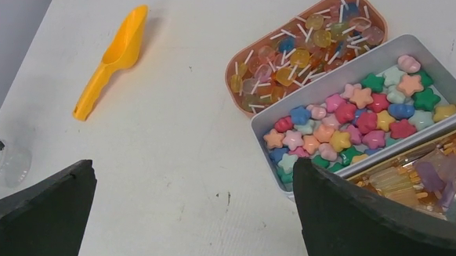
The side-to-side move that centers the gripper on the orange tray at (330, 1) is 16.4 cm to the right.
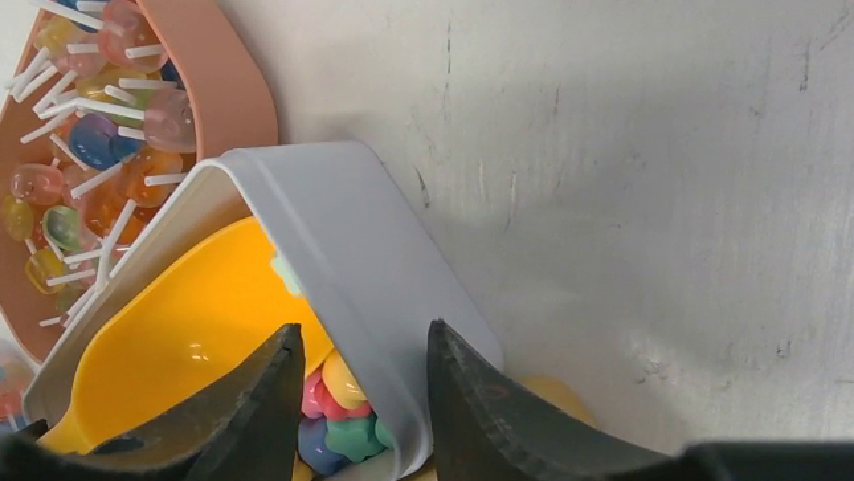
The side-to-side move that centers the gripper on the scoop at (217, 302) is 5.4 cm to the left.
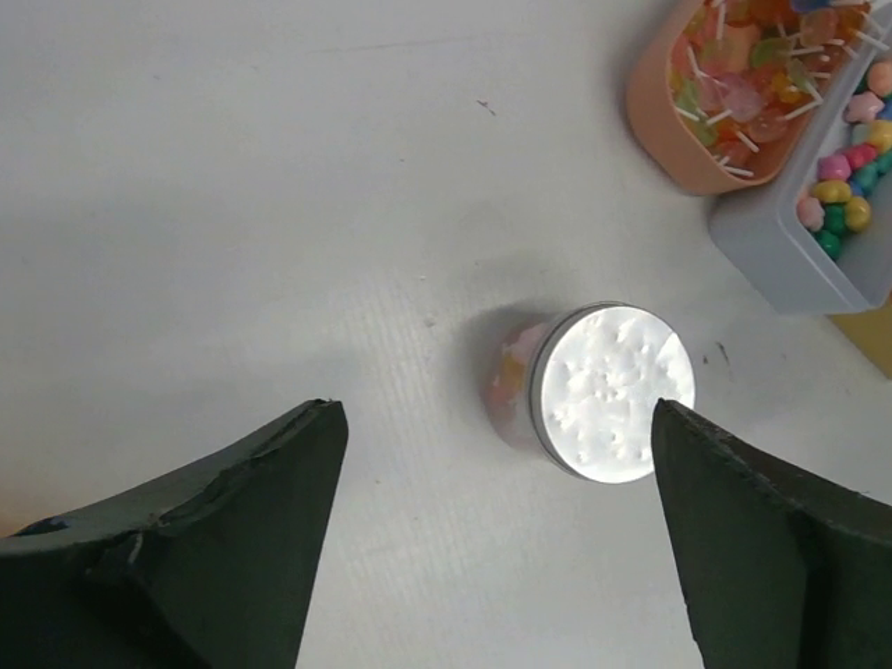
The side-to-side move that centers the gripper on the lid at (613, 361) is 5.2 cm to the right.
